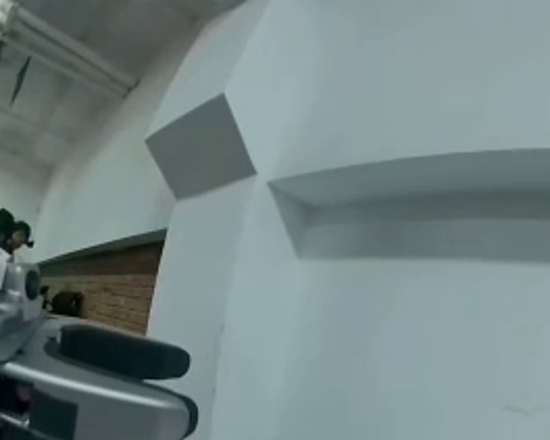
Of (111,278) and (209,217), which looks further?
(111,278)

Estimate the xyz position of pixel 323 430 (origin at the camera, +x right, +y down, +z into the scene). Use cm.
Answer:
(8.7, 48.0, 61.6)

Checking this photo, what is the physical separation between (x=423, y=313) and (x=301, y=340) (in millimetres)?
332

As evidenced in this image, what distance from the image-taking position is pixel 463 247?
0.57 metres

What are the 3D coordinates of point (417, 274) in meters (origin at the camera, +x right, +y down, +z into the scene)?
(0.302, 0.107, 0.622)

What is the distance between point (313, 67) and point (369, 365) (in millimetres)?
824

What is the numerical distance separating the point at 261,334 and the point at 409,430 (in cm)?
42.0

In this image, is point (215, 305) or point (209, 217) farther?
point (209, 217)

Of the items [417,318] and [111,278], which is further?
[111,278]

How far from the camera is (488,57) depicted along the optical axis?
550mm

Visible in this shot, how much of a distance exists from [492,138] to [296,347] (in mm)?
646

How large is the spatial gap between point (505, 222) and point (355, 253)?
1.179ft

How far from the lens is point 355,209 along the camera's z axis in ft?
2.67

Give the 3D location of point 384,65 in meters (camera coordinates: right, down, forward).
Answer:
(0.235, -0.383, 0.733)

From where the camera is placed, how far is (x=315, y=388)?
67.8cm

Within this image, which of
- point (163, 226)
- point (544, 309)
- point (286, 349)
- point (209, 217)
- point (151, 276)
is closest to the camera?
point (544, 309)

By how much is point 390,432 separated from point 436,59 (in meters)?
0.82

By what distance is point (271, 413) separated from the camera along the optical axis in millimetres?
723

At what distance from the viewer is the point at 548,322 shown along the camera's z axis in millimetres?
398

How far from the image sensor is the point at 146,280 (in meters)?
1.56

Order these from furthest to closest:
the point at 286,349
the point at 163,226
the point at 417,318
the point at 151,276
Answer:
the point at 151,276
the point at 163,226
the point at 286,349
the point at 417,318

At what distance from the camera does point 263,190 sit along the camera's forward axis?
82.9 cm

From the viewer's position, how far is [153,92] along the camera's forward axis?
2207 mm
